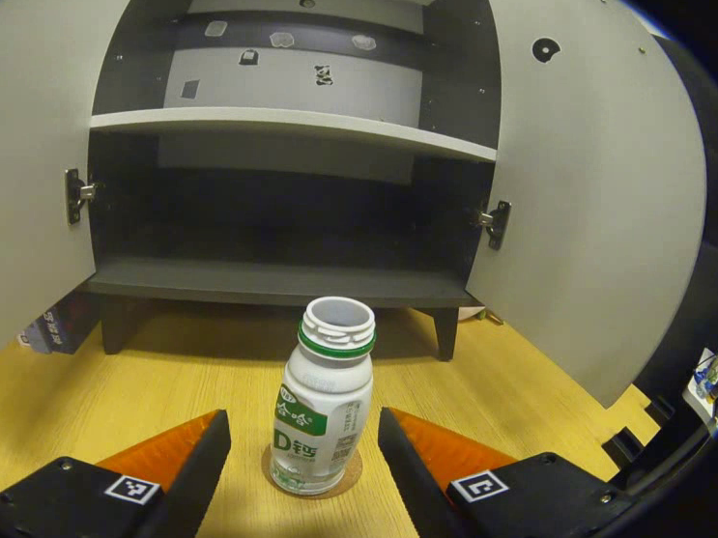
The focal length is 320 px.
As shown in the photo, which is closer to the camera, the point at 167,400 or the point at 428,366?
the point at 167,400

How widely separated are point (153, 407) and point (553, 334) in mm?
406

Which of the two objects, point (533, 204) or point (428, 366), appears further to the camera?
point (428, 366)

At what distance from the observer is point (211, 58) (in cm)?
40.1

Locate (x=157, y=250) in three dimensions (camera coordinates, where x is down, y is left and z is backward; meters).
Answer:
(-0.027, 0.256, -0.333)

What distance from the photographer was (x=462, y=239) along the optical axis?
0.410m

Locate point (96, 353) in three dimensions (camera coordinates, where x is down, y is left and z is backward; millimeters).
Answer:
(127, 331, -276)

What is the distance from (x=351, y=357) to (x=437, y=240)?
1.247ft

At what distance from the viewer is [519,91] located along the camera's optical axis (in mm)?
264

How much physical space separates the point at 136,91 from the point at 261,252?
0.348 m

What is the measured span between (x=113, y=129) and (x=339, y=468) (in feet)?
1.383

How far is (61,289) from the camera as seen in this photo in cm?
18.2

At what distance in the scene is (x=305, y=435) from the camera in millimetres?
144

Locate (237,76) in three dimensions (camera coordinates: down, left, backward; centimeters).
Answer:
(-40.9, 20.6, -43.6)

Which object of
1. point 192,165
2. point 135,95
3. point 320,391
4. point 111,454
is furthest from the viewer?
point 192,165

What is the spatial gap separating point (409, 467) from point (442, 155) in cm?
42.3

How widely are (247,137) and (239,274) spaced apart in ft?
1.032

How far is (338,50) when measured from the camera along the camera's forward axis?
458mm

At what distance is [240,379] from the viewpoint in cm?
32.1

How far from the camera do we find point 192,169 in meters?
0.461

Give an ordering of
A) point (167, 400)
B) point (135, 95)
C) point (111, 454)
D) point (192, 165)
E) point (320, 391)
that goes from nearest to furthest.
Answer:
1. point (320, 391)
2. point (111, 454)
3. point (167, 400)
4. point (135, 95)
5. point (192, 165)

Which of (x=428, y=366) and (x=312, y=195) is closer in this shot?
(x=428, y=366)

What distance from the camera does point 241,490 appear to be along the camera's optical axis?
18.6 centimetres
